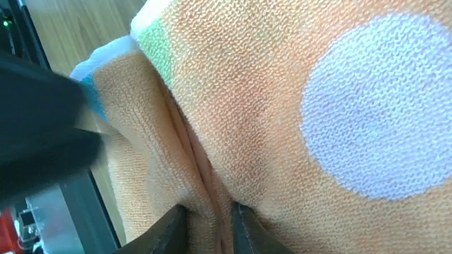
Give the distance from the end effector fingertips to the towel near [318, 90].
76 mm
